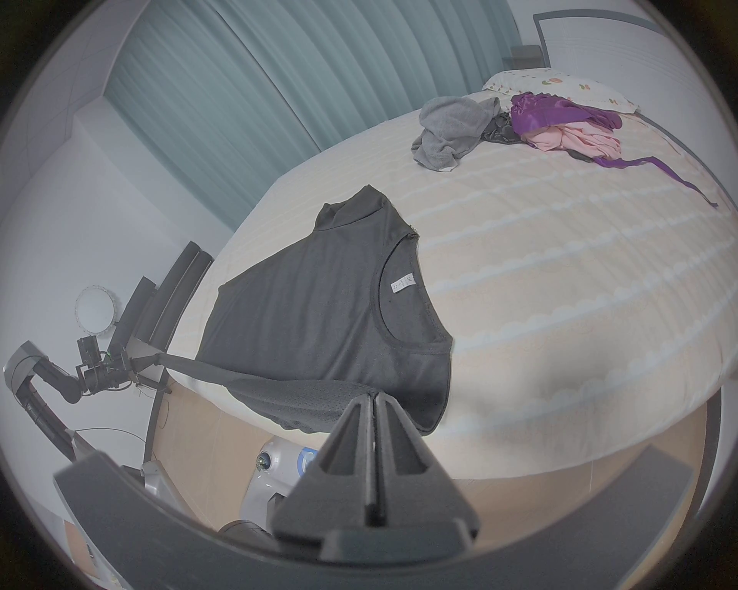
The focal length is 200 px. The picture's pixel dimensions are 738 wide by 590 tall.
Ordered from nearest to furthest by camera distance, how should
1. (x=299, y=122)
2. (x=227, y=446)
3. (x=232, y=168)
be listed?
(x=227, y=446) < (x=299, y=122) < (x=232, y=168)

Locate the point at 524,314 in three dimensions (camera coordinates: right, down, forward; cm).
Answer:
(15.9, 2.0, 17.1)

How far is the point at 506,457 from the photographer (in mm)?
117

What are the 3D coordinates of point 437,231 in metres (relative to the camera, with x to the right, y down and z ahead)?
(0.106, -0.097, 0.286)

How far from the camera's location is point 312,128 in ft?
4.05

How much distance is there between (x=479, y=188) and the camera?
0.29 meters

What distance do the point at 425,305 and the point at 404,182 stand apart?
319 mm

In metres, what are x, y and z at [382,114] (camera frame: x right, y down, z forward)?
(0.104, -1.298, 1.122)

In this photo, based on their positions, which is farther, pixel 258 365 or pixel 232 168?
pixel 232 168

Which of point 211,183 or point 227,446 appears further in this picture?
point 211,183

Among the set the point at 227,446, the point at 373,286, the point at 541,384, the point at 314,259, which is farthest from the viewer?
the point at 227,446

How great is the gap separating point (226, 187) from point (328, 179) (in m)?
1.89

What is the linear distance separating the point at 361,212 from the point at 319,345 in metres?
0.28

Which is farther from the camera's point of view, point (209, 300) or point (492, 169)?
point (209, 300)

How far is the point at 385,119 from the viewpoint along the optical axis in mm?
1150

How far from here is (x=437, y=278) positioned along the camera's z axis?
0.24m

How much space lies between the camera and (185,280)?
1652mm

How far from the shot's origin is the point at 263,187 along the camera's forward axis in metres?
1.72

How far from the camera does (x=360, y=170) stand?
0.57 meters

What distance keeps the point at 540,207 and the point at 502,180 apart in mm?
97

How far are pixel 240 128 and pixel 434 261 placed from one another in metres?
2.04

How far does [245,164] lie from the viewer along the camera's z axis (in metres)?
1.50

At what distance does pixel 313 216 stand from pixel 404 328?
444 mm
